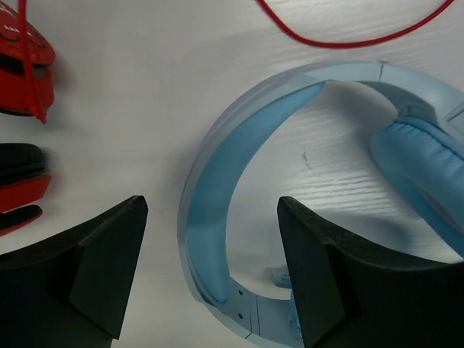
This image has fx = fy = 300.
Q1. Which side of the gripper, right or left, faces away from the padded ear cup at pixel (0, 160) in the camera image?
A1. right

Q2. If a caption for this image read 'the headphones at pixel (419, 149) is on the right, the padded ear cup is on the left', would the caption contain an error?
A2. no

Q3. In photo terms, if a rope tied to the headphones is pulled rightwards, does the headphones move away from the centre or toward the centre?
A3. away from the centre

